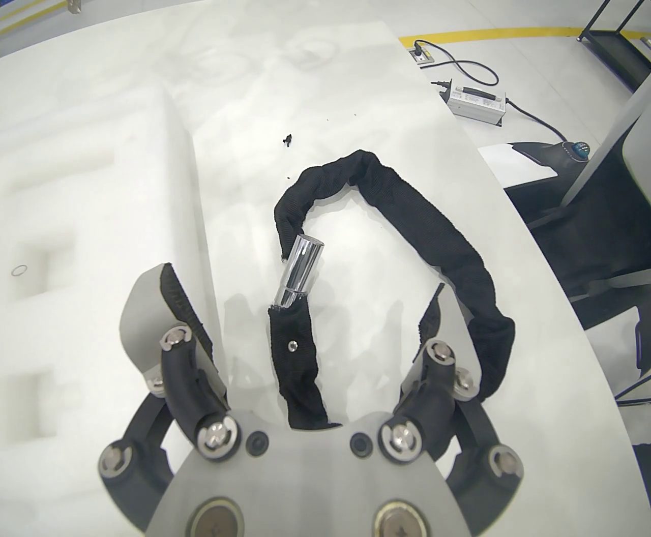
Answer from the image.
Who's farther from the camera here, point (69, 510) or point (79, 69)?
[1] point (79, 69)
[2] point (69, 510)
1
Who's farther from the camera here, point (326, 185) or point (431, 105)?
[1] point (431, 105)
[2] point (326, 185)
1
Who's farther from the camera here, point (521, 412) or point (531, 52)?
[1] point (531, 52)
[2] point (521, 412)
1
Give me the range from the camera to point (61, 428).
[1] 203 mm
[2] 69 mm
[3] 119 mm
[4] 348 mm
3
